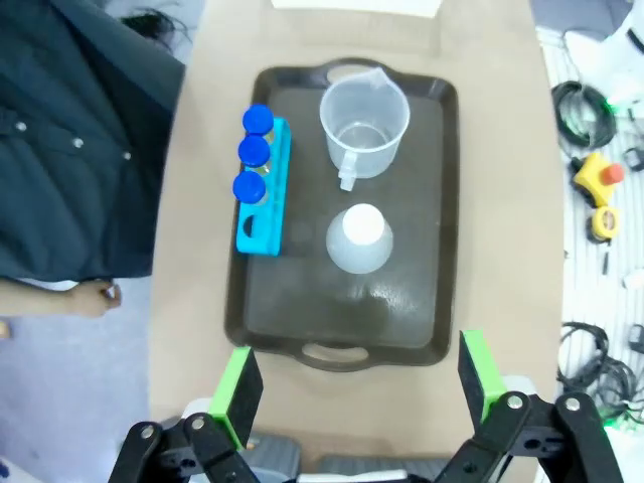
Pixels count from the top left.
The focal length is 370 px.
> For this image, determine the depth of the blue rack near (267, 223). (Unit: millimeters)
Approximately 426 mm.
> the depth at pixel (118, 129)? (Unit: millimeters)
Approximately 509 mm.
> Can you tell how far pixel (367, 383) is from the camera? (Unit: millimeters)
Approximately 457 mm.
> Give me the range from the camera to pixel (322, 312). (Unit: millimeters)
Approximately 467 mm.
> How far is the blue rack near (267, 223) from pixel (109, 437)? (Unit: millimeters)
Approximately 1657 mm.
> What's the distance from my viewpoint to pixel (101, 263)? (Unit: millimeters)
Approximately 586 mm.
